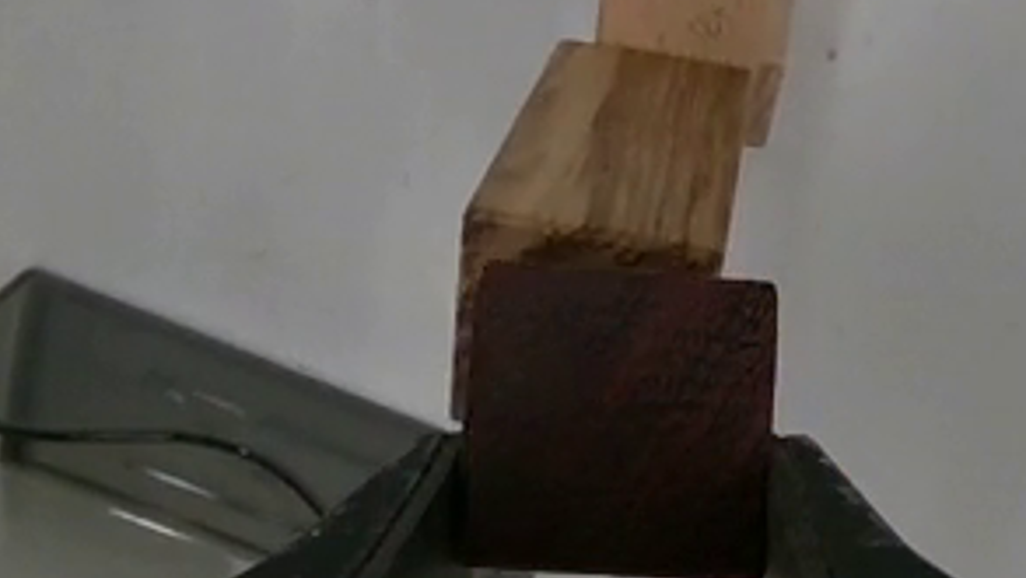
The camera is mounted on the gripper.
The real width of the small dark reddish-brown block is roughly 29 mm.
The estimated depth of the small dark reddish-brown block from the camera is 129 mm.
